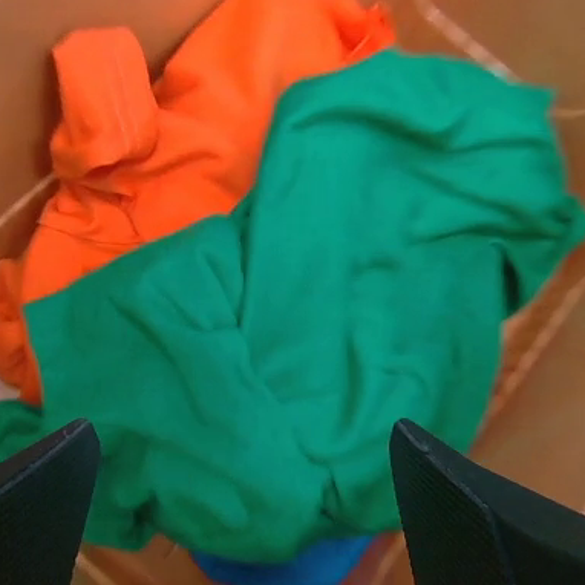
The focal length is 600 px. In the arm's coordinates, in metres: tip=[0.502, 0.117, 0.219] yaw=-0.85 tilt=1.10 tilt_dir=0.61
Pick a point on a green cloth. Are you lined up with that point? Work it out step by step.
Green cloth: at (242, 360)
Where the gripper would land if lowered straight down: (207, 453)
Error right in the image ≈ 0.011 m
Error up in the image ≈ 0.034 m
Image right, in the arm's axes = (cos(yaw), sin(yaw)) = (cos(-0.85), sin(-0.85)) = (0.660, -0.751)
Image up, in the arm's axes = (-sin(yaw), cos(yaw)) = (0.751, 0.660)
Move = error right × image right + error up × image up = 0.011 × (0.660, -0.751) + 0.034 × (0.751, 0.660) = (0.033, 0.014) m
Target = tip + move = (0.502, 0.117) + (0.033, 0.014) = (0.535, 0.131) m
Length of the move = √(0.033² + 0.014²) = 0.036 m
Lined up (within 0.02 m)? 0.036 ≥ 0.02, so no
